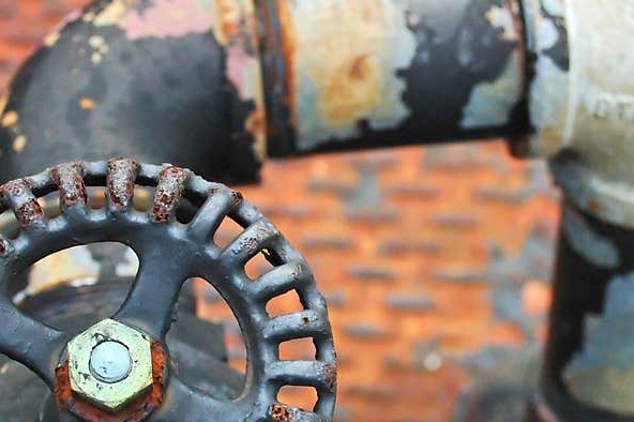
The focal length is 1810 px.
camera-to-wheel spoke at x=200, y=416 distance: 39.5 centimetres
range to the metal pipe at x=619, y=352: 59.7 centimetres
the hex nut z distance from camera: 38.6 centimetres
excess range of the surface at x=577, y=362 relative to the valve handwheel at x=109, y=380: 22.5 centimetres
camera range to the surface at x=595, y=86: 52.2 centimetres
